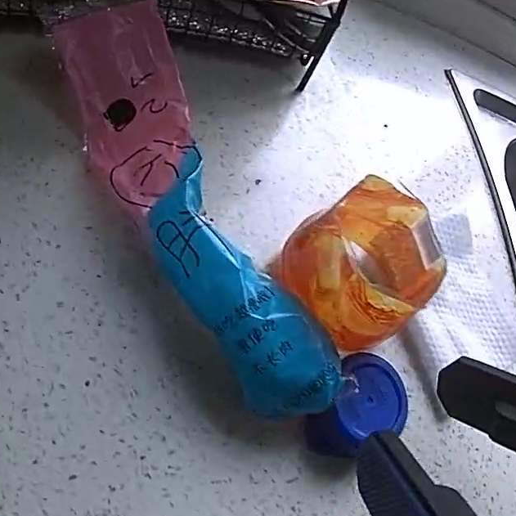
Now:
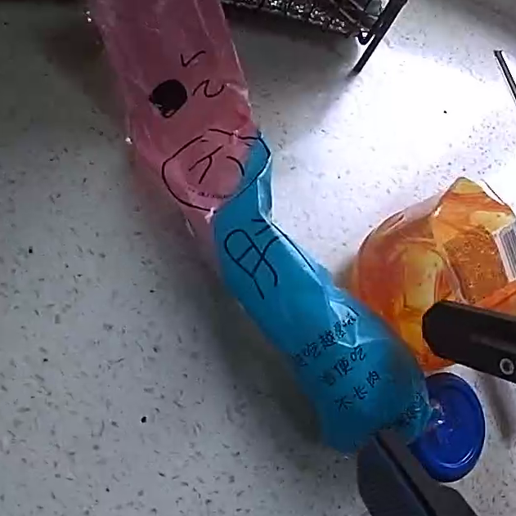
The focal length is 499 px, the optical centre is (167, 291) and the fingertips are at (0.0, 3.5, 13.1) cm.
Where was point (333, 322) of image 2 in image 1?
[247, 297]
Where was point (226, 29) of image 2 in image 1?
[170, 54]
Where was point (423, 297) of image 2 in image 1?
[331, 276]
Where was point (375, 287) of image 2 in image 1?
[294, 272]
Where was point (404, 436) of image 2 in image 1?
[318, 402]
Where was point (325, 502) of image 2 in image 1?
[251, 466]
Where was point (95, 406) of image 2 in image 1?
[46, 370]
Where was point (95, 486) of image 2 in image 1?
[43, 438]
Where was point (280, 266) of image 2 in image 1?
[201, 250]
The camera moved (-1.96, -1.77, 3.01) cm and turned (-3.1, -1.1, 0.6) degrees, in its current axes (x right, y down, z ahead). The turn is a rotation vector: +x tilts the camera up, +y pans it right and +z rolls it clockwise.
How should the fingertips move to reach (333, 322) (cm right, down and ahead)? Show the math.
In image 1: (247, 297)
Lens distortion: small
With the camera's turn undone = (247, 297) rotated by (3.1, 1.1, -0.6) degrees = (257, 269)
Shift in x = 257 - 333 = -76 px
Pixels from centre = 257 - 167 = 90 px
Depth = (focal length * move right - pixels from centre * move ahead) / shift = (499 * (-1.96) - 90 * 3.01) / (-76) = (-978.04 - 270.9) / (-76) = -1248.94 / (-76) = 16.4 cm
Right of the camera ≈ 5.7 cm
Down from the camera ≈ 1.1 cm
Offset = (right, down, depth) - fingertips = (5.7, 1.1, 16.4) - (0.0, 3.5, 13.1) = (5.7, -2.4, 3.3) cm
Between the fingers? no
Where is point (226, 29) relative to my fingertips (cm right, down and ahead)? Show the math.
In image 1: (170, 54)
Lens distortion: too large to triangulate
Estimated depth ≈ 17.6 cm
Right of the camera ≈ 2.3 cm
Down from the camera ≈ -10.3 cm
Offset = (right, down, depth) - fingertips = (2.3, -10.3, 17.6) - (0.0, 3.5, 13.1) = (2.3, -13.8, 4.5) cm
Between the fingers? no
